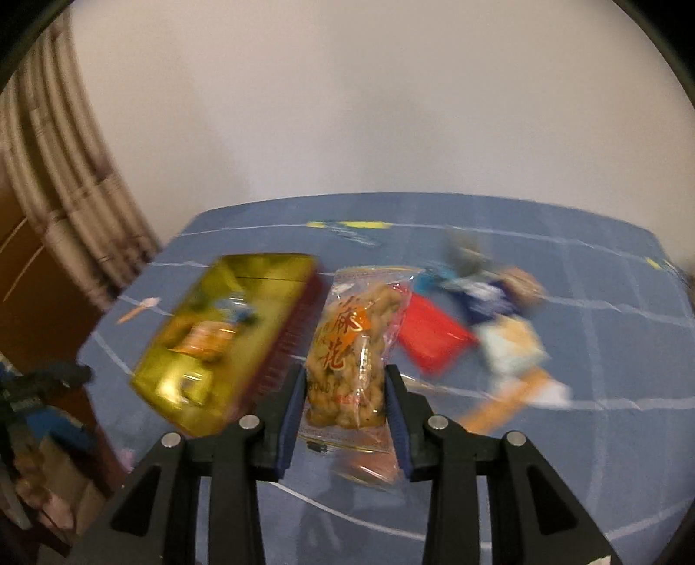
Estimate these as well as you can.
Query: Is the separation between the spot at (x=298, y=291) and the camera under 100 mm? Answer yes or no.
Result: No
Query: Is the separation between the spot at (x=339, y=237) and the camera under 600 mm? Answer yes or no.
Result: Yes
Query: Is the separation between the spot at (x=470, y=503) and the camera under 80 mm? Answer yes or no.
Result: Yes
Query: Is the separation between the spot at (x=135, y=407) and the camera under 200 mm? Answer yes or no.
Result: No
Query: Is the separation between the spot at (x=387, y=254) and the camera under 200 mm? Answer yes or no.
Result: No
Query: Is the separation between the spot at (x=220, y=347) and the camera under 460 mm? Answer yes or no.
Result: Yes
